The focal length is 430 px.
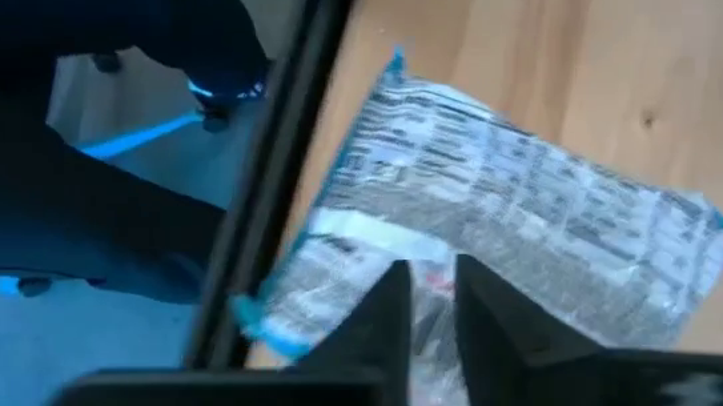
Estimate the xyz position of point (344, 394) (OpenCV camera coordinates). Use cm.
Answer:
(-0.1, 1.5, 3.4)

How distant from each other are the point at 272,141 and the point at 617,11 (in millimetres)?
142

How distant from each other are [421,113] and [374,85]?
0.076 ft

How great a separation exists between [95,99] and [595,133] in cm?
130.3

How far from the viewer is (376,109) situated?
169mm

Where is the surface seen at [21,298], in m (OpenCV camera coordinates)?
(-0.833, 0.236, 1.085)

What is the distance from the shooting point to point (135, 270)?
1.737 feet

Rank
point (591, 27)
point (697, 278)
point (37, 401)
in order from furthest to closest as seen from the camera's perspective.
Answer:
point (37, 401) > point (591, 27) > point (697, 278)

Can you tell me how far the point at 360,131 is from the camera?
0.554 ft

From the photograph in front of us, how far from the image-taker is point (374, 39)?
179 mm

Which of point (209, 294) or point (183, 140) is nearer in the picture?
point (209, 294)

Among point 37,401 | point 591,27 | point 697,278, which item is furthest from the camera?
point 37,401

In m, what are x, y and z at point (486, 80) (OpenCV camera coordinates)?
(0.048, -0.047, 0.163)

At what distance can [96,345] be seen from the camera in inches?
39.84

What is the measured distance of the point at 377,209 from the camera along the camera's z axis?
159mm

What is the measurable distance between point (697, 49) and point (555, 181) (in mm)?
70

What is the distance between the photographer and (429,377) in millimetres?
141

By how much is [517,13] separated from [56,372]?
124.8cm

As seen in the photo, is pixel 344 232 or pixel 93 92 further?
pixel 93 92

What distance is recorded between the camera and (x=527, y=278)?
0.143 meters

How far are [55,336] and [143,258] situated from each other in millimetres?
740

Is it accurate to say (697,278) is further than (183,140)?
No

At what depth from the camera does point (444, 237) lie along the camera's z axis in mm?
152
